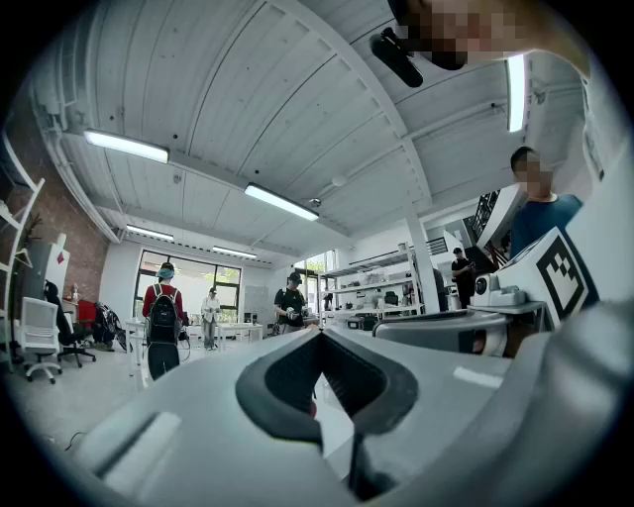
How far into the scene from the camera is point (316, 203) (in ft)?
6.447

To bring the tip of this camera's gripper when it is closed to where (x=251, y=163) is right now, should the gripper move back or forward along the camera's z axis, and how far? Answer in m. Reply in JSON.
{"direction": "forward", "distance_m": 1.545}

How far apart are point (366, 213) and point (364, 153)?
1.378 m

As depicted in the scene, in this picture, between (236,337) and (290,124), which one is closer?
(290,124)

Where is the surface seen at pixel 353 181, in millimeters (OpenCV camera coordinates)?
(511, -1080, 2069)

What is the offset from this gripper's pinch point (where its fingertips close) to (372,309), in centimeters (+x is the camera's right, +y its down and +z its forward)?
(85.9, 83.3, 212.7)

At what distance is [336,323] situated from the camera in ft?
9.503

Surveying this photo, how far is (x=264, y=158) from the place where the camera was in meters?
1.611

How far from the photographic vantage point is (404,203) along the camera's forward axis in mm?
2548

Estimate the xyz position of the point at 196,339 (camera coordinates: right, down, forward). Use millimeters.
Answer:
(-3491, 2439, 3230)

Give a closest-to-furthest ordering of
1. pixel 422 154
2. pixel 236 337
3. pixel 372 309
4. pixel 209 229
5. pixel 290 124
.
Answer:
pixel 290 124 → pixel 422 154 → pixel 372 309 → pixel 209 229 → pixel 236 337

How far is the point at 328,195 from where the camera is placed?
91.60 inches

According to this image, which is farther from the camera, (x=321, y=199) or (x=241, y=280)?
(x=241, y=280)

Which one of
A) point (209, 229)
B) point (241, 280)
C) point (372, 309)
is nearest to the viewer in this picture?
point (372, 309)

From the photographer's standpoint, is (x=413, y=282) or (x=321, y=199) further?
(x=321, y=199)

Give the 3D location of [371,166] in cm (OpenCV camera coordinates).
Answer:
(71.9, -118.4, 179.4)

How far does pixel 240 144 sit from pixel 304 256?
350.1cm

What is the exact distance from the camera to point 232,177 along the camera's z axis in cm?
171.2

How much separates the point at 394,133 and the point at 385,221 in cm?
176.9

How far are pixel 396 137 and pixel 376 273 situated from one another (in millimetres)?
2003

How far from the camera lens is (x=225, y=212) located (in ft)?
8.319

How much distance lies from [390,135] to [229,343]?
5.585 meters

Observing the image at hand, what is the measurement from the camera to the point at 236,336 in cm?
404.7

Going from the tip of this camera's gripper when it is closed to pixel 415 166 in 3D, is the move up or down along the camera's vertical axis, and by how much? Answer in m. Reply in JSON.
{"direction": "up", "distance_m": 1.161}

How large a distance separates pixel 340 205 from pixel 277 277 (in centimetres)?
412.9

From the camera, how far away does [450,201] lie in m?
2.075

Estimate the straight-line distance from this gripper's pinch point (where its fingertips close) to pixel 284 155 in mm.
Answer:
1990
